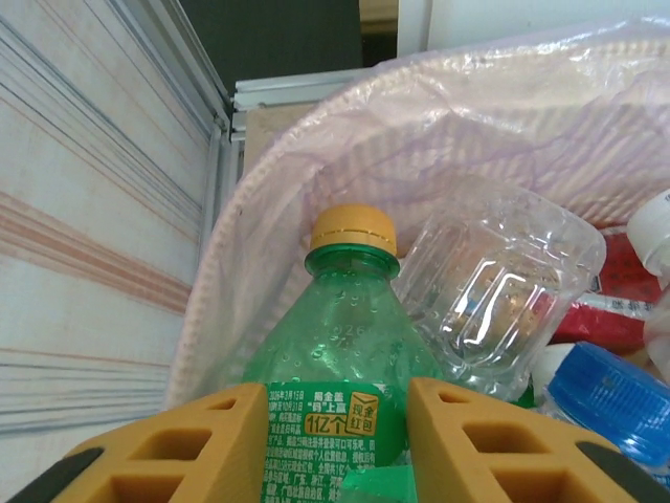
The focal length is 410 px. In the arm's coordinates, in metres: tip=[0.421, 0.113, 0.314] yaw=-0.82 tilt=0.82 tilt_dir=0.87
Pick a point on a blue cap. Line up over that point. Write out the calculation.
Blue cap: at (607, 398)
Spot straight below the gripper: (334, 397)
Offset right in the picture ≈ 0.069 m
Offset up in the picture ≈ 0.000 m
Picture right, in the arm's axes = (cos(yaw), sin(yaw)) = (cos(-0.82), sin(-0.82)) = (0.682, -0.731)
Picture up, in the arm's axes = (-sin(yaw), cos(yaw)) = (0.731, 0.682)
Move = offset right × picture right + offset up × picture up = 0.069 × (0.682, -0.731) + 0.000 × (0.731, 0.682) = (0.047, -0.050) m
New position = tip + move = (0.421, 0.113) + (0.047, -0.050) = (0.468, 0.063) m
Length of the move = √(0.047² + (-0.050)²) = 0.069 m
Already lined up (within 0.02 m)? 0.069 ≥ 0.02, so no
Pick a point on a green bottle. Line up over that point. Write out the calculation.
Green bottle: at (340, 346)
Spot straight below the gripper: (334, 397)
Offset right in the picture ≈ 0.002 m
Offset up in the picture ≈ 0.012 m
Picture right, in the arm's axes = (cos(yaw), sin(yaw)) = (cos(-0.82), sin(-0.82)) = (0.682, -0.731)
Picture up, in the arm's axes = (-sin(yaw), cos(yaw)) = (0.731, 0.682)
Move = offset right × picture right + offset up × picture up = 0.002 × (0.682, -0.731) + 0.012 × (0.731, 0.682) = (0.010, 0.007) m
New position = tip + move = (0.421, 0.113) + (0.010, 0.007) = (0.431, 0.120) m
Length of the move = √(0.010² + 0.007²) = 0.012 m
Already lined up (within 0.02 m)? 0.012 < 0.02, so yes
